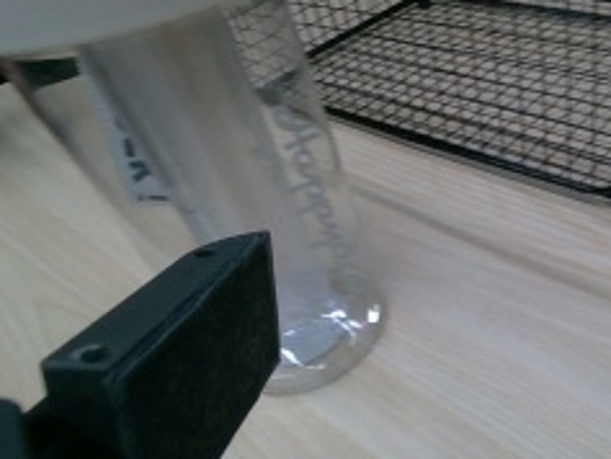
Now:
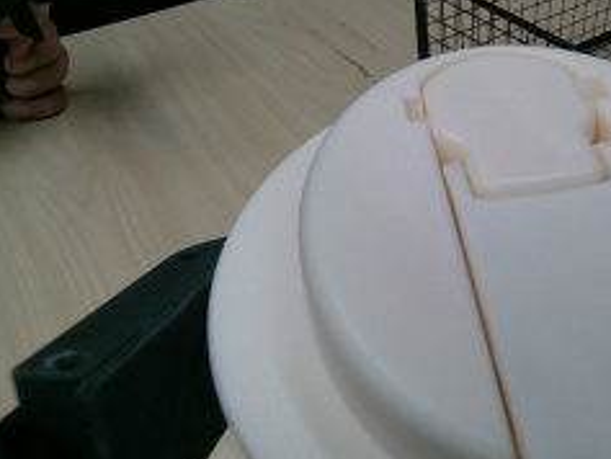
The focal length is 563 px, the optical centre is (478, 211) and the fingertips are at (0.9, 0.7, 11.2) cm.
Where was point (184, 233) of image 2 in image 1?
[43, 213]
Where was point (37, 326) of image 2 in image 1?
out of view
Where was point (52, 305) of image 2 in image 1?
out of view
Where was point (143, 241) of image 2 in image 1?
[5, 225]
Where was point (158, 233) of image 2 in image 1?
[19, 218]
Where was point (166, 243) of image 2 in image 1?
[28, 223]
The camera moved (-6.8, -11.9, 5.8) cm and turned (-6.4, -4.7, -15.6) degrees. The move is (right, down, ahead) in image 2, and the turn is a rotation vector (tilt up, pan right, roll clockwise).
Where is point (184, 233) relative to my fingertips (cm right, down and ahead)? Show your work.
Same point in image 1: (43, 213)
Lens distortion: small
Corrected for the turn = (43, 213) rotated by (6.4, 4.7, 15.6) degrees = (128, 46)
Shift in y = 46 − 233 = -187 px
Pixels from centre = 46 − 211 = -165 px
Depth = (focal length × move down − pixels from centre × move ahead) ÷ shift = (563 × (-11.9) − (-165) × 5.8) ÷ (-187) = (-6699.7 − (-957)) ÷ (-187) = -5742.7 ÷ (-187) = 30.7 cm
Right of the camera ≈ -16.2 cm
Down from the camera ≈ 1.2 cm
Offset = (right, down, depth) − fingertips = (-16.2, 1.2, 30.7) − (0.9, 0.7, 11.2) = (-17.1, 0.5, 19.5) cm
If I closed now, would that point be between the fingertips? no
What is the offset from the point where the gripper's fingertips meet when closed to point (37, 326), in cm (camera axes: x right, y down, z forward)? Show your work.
Same point in image 1: out of view, so can't triangulate
Estimated depth ≈ 25.7 cm
Right of the camera ≈ -20.4 cm
Down from the camera ≈ 5.3 cm
Offset = (right, down, depth) − fingertips = (-20.4, 5.3, 25.7) − (0.9, 0.7, 11.2) = (-21.3, 4.6, 14.5) cm
If I closed now, would that point be between the fingertips? no
